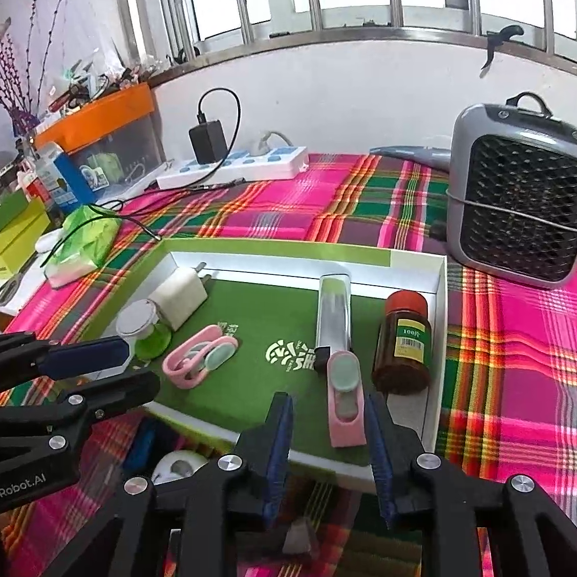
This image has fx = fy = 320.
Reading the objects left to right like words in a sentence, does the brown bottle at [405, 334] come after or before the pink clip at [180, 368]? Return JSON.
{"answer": "after"}
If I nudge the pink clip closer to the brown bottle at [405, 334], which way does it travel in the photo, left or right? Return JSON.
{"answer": "right"}
